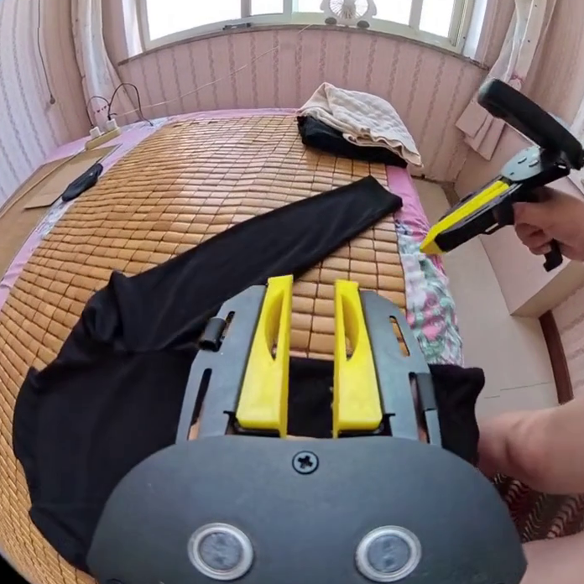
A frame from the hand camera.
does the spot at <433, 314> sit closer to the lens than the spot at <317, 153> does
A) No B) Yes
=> B
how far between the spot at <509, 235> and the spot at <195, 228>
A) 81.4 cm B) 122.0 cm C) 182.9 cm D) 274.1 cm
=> B
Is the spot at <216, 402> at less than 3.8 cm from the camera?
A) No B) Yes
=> A
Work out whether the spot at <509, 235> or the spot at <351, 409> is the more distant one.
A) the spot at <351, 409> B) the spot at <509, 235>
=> B
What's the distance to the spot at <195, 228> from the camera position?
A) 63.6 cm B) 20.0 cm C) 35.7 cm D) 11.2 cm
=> C
